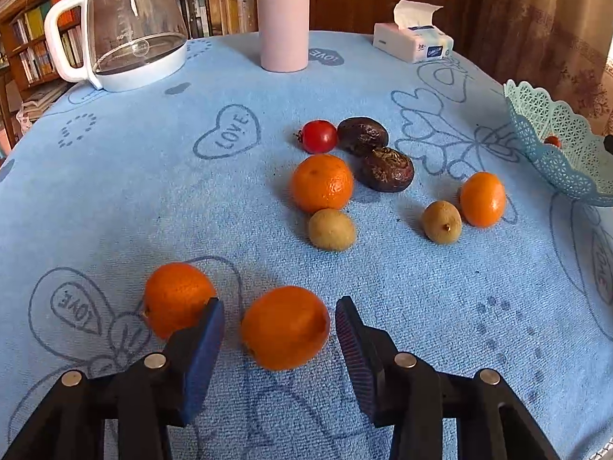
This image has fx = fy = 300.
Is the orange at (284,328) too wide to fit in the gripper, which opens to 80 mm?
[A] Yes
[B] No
B

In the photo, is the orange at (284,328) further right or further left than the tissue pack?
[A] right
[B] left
B

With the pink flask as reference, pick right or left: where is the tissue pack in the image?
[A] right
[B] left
A

